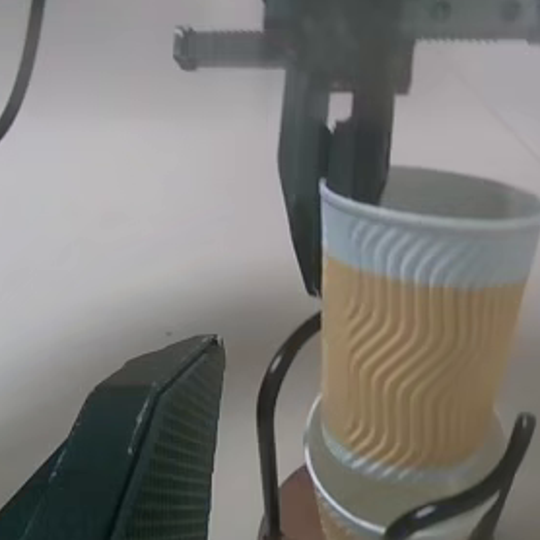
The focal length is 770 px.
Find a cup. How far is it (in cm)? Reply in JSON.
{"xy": [426, 269], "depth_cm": 20.1}
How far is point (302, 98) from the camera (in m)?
0.228
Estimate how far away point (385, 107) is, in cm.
22.3
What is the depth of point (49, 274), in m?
0.443
